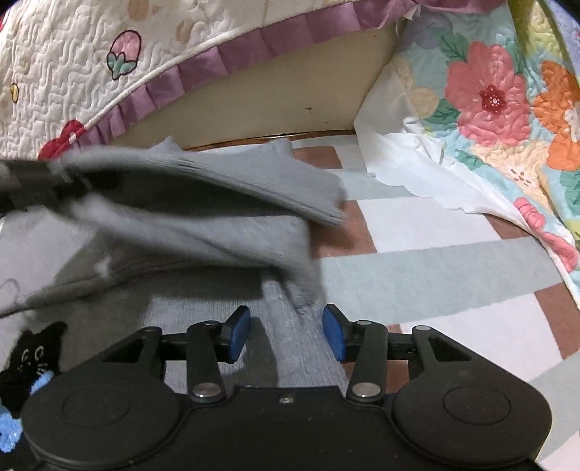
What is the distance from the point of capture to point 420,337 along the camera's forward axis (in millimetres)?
81

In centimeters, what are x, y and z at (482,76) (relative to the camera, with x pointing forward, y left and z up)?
(23.9, -27.3, 24.1)

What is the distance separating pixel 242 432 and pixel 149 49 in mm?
422

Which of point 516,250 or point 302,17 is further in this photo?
point 302,17

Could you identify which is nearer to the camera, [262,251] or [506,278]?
[262,251]

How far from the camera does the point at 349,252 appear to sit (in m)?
0.210

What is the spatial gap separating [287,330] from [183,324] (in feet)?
0.209

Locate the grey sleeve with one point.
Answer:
[232,181]

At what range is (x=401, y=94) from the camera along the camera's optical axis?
306 mm

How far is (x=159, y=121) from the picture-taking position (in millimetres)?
345

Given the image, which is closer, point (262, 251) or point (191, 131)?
point (262, 251)

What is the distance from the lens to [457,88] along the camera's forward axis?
0.884 feet

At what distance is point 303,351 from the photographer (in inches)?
5.32

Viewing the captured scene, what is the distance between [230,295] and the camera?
16.4cm

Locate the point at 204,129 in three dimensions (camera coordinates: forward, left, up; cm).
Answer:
(36.6, 12.1, 18.2)

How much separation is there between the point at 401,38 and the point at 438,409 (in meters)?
0.395

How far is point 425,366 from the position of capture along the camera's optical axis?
63mm

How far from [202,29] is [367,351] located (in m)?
0.382
